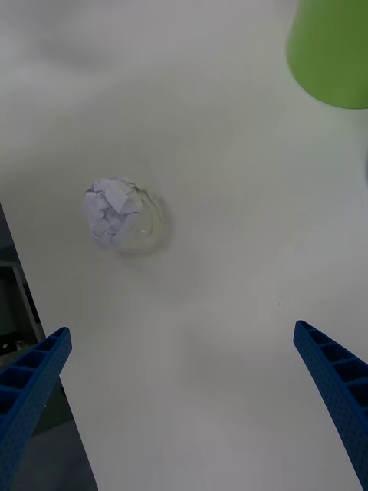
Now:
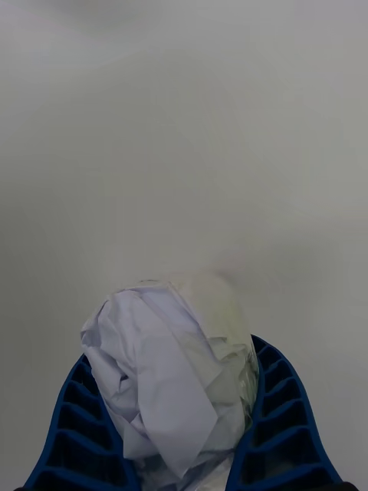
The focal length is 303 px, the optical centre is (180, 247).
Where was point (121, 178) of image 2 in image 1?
[110, 144]
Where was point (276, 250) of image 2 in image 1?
[199, 171]
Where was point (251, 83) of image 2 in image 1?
[178, 84]
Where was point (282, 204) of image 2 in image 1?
[201, 146]
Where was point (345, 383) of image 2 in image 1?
[246, 238]
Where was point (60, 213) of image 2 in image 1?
[79, 167]
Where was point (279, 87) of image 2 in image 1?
[194, 85]
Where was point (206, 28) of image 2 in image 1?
[150, 59]
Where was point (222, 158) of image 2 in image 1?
[165, 127]
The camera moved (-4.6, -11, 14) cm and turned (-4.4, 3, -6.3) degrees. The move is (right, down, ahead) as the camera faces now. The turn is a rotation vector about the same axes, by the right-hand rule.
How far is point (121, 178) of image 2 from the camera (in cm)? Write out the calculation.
In image 1: (110, 144)
Lens distortion: small
Without the rotation = (110, 144) rotated by (4.4, -3, 6.3) degrees = (104, 107)
Parallax in y = 107 - 178 = -71 px
Pixels from centre = 107 - 247 = -140 px
Depth = (focal length * move down - pixels from centre * move ahead) / parallax = (303 * (-11) - (-140) * 14) / (-71) = (-3333 - (-1960)) / (-71) = -1373 / (-71) = 19.3 cm
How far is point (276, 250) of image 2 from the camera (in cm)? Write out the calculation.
In image 1: (199, 171)
Lens distortion: small
Without the rotation = (199, 171) rotated by (4.4, -3, 6.3) degrees = (193, 148)
Parallax in y = 148 - 250 = -102 px
Pixels from centre = 148 - 247 = -99 px
Depth = (focal length * move down - pixels from centre * move ahead) / parallax = (303 * (-11) - (-99) * 14) / (-102) = (-3333 - (-1386)) / (-102) = -1947 / (-102) = 19.1 cm
